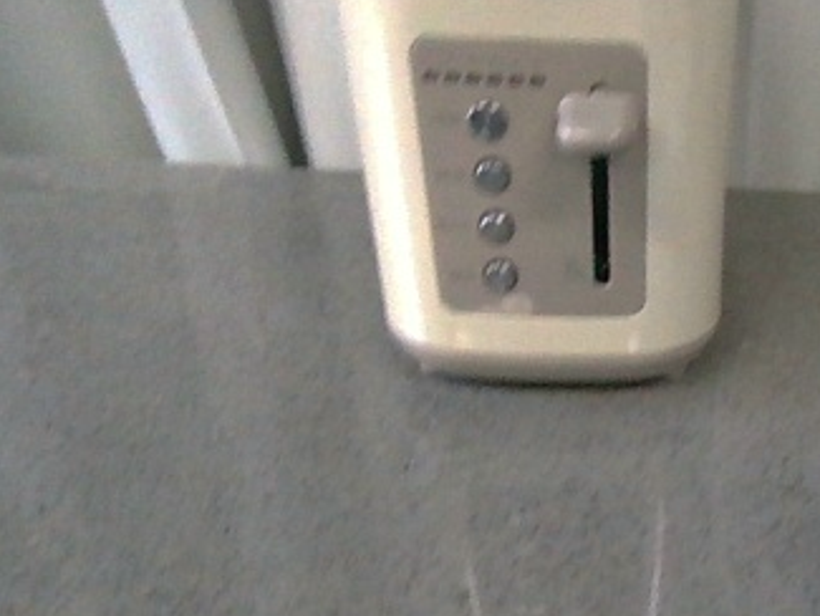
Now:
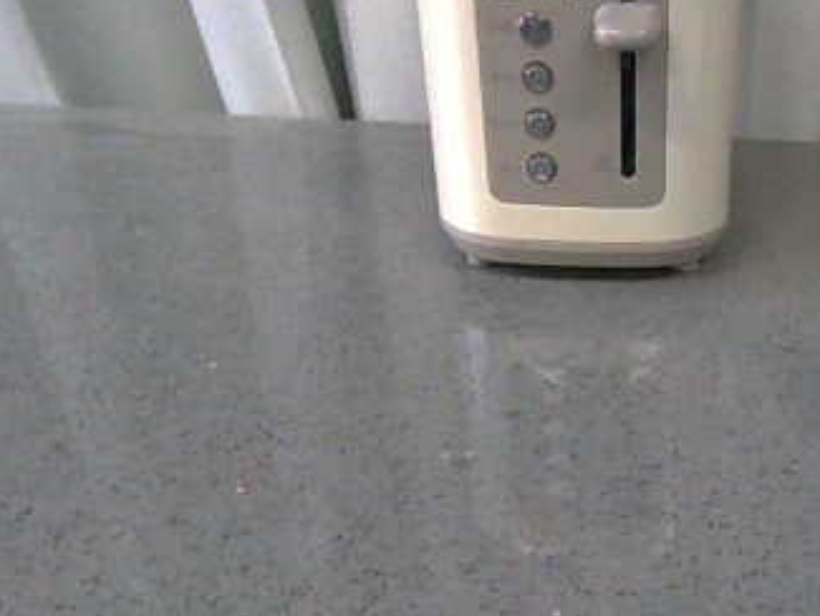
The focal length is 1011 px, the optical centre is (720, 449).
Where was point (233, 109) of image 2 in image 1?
[168, 155]
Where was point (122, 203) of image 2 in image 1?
[32, 284]
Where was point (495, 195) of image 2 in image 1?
[447, 305]
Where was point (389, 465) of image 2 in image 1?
out of view
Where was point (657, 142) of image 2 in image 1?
[635, 245]
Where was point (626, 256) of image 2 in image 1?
[602, 368]
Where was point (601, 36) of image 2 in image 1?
[565, 138]
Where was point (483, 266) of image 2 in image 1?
[436, 376]
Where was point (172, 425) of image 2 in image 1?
out of view
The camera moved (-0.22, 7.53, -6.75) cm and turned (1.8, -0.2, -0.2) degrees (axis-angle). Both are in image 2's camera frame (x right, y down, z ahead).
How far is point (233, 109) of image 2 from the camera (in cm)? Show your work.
Same point in image 1: (168, 155)
Lens distortion: small
Corrected for the turn = (168, 155) rotated by (-1.8, 0.2, 0.2) degrees = (178, 188)
Disparity in y = 188 - 109 = 79 px
Pixels from centre = 188 - 449 = -261 px
Depth = (focal length · move down - pixels from centre · move ahead) / disparity = (1011 · 7.53 - (-261) · (-6.75)) / 79 = (7612.83 - 1761.75) / 79 = 5851.08 / 79 = 74.1 cm
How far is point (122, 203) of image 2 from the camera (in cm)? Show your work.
Same point in image 1: (32, 284)
Lens distortion: too large to triangulate
Estimated depth ≈ 59.1 cm
